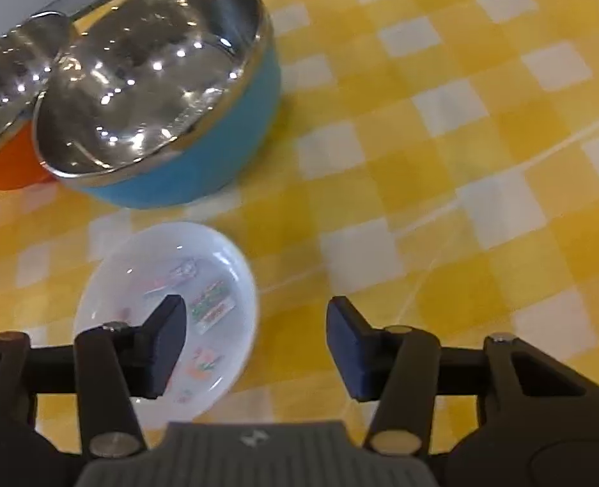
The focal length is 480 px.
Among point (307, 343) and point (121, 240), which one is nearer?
point (307, 343)

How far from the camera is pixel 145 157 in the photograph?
166 millimetres

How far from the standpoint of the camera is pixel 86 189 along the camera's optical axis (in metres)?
0.183

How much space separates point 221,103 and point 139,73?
0.093 metres

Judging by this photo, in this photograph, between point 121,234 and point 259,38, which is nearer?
point 259,38

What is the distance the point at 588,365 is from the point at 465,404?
0.164ft

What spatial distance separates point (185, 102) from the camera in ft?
0.742

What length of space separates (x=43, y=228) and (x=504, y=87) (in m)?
0.280

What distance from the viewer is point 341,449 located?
58 millimetres

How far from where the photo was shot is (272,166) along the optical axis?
0.237 meters

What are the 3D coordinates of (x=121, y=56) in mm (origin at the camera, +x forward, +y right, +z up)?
(228, -94, 98)

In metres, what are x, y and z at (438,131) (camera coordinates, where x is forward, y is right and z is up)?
(0.214, 0.066, 0.051)

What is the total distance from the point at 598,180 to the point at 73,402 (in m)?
0.268

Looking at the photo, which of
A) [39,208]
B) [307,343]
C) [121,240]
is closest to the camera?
[307,343]

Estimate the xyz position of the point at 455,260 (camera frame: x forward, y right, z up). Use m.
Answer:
(0.189, 0.064, -0.008)

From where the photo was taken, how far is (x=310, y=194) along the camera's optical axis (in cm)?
22.3

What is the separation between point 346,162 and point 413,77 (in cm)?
6.0

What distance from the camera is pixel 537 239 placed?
180 mm

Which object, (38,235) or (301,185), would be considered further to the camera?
(38,235)

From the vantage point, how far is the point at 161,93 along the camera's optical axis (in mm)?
230

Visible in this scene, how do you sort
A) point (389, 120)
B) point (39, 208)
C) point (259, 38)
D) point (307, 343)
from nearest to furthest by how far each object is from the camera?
point (259, 38), point (307, 343), point (389, 120), point (39, 208)

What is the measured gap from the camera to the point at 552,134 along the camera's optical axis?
0.637 ft
